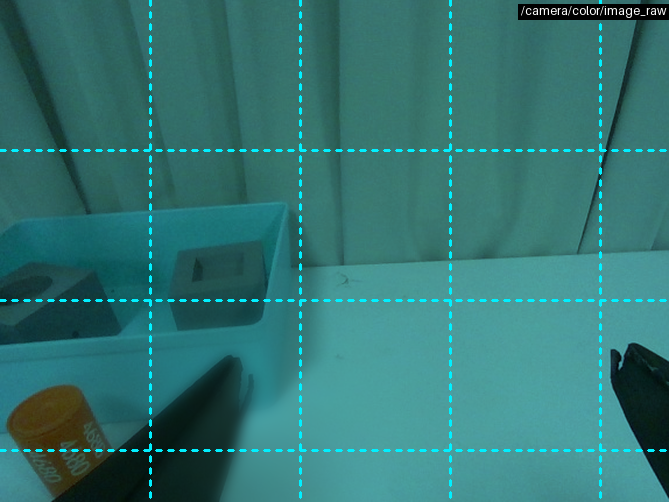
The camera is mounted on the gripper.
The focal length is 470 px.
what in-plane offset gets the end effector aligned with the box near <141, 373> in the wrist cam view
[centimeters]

left: 19.6; down: 19.8

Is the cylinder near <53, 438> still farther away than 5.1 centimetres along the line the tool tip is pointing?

yes

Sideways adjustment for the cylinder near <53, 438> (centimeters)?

left: 22.3

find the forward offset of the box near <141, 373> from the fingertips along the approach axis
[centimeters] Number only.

19.7

